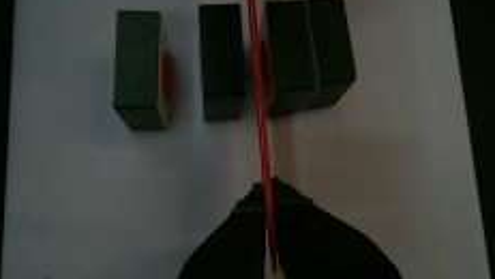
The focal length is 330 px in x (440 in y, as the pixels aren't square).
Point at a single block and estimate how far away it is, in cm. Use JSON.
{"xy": [219, 59], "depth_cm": 13.8}
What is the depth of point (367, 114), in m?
0.175
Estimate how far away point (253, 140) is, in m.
0.166
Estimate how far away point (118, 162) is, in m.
0.159
